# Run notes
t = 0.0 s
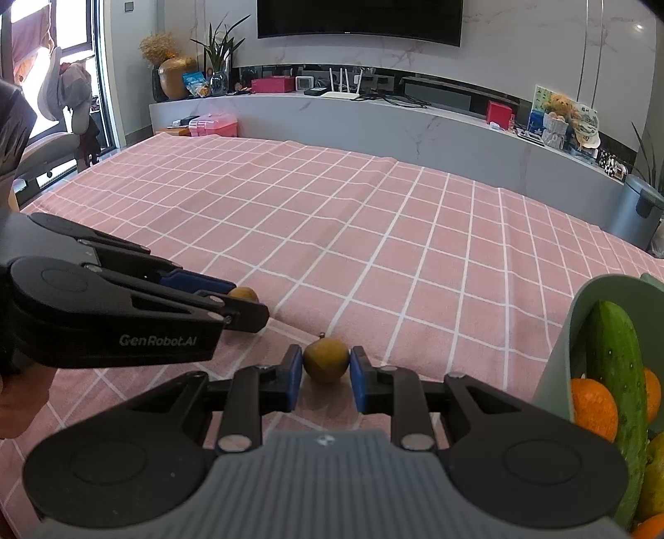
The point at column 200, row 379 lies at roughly 3.5 in from the camera.
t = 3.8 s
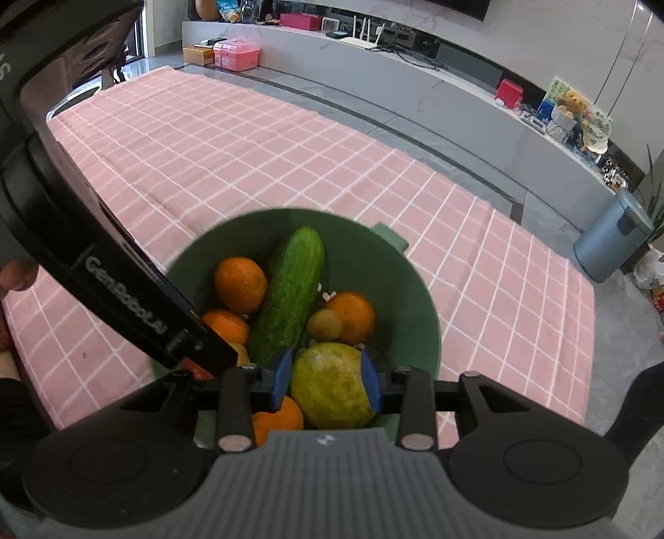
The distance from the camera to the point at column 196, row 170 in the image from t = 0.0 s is 16.2 in.
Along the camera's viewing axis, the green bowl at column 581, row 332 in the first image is 4.9 in out.
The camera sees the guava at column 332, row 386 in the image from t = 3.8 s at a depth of 7.2 in.
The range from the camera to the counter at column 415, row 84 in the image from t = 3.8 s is 52.9 in.
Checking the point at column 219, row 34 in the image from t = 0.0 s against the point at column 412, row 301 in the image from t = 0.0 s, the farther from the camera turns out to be the point at column 219, row 34 in the image from t = 0.0 s.
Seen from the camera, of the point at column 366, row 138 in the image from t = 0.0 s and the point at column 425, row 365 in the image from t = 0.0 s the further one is the point at column 366, row 138 in the image from t = 0.0 s.
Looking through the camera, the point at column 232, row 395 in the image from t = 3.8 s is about 2.9 in away.
